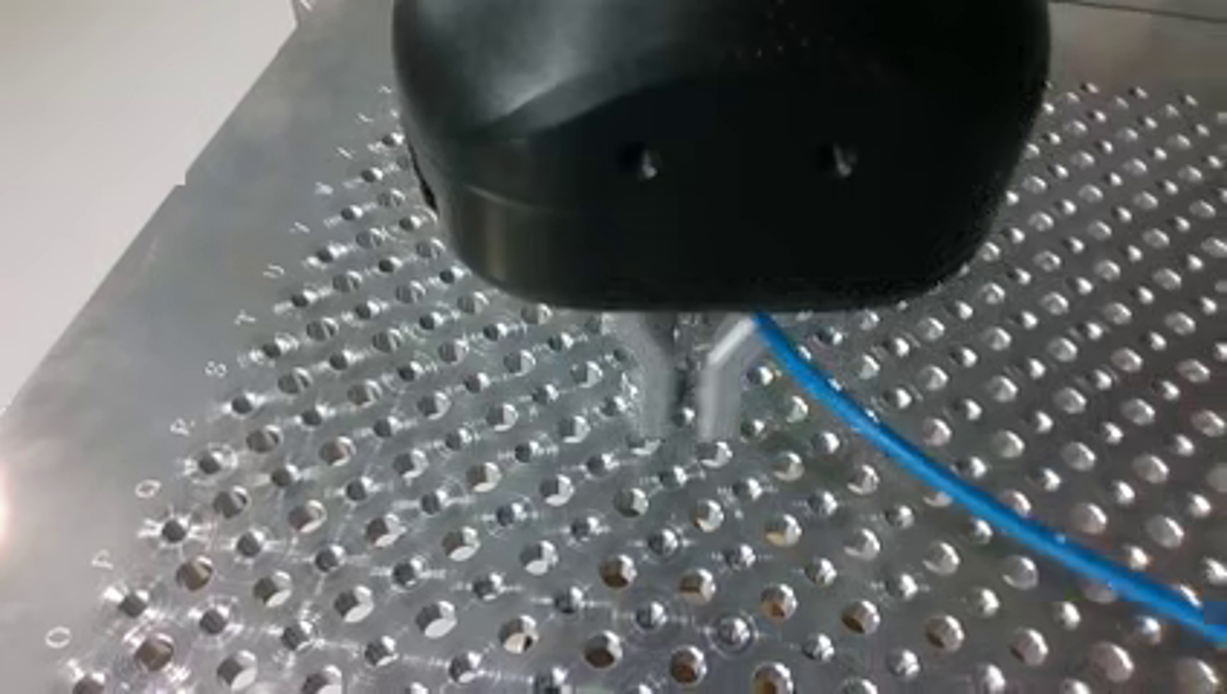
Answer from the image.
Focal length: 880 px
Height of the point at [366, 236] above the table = 0 mm
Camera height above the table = 203 mm
